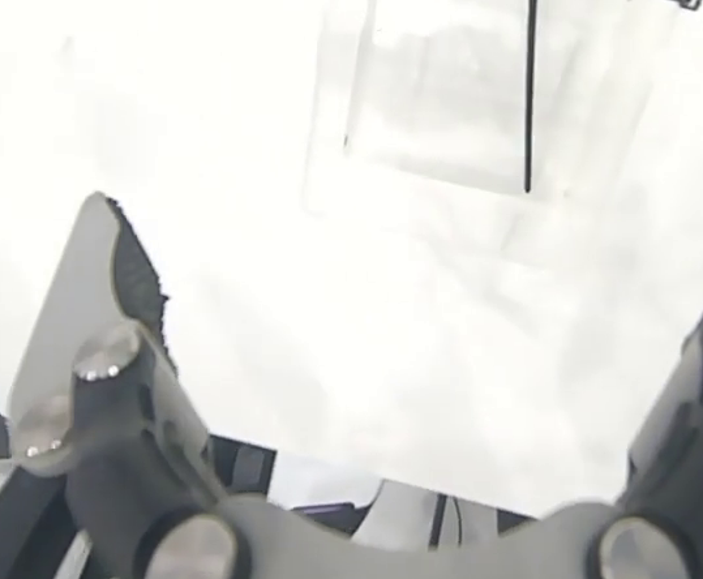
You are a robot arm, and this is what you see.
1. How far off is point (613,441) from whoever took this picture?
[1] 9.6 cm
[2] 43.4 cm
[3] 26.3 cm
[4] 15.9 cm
[3] 26.3 cm
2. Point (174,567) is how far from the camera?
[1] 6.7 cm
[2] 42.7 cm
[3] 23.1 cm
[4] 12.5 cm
[1] 6.7 cm
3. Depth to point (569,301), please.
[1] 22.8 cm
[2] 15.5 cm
[1] 22.8 cm
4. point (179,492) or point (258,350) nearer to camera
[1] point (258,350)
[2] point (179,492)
[2] point (179,492)
